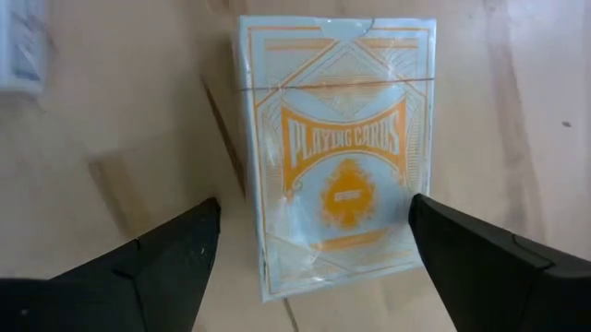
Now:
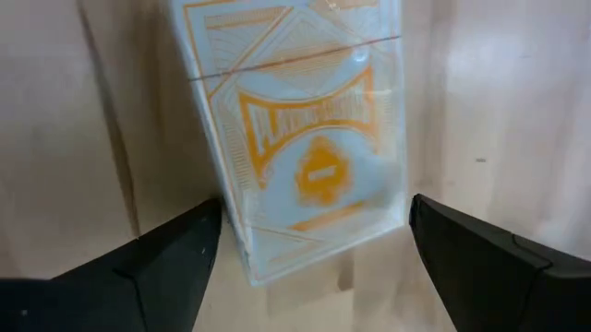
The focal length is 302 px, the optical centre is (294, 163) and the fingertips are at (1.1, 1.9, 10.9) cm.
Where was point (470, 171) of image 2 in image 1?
[558, 135]
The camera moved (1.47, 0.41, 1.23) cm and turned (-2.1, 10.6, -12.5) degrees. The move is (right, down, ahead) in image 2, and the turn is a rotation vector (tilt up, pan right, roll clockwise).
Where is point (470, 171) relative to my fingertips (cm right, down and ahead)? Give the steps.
In image 1: (558, 135)
Lens distortion: too large to triangulate
Depth ≈ 15.7 cm
Right of the camera ≈ 9.3 cm
Down from the camera ≈ 0.4 cm
From the fingertips = (right, down, depth) − fingertips = (9.3, 0.4, 15.7) − (1.1, 1.9, 10.9) = (8.2, -1.5, 4.8) cm
Would the fingertips close on that exact spot? no
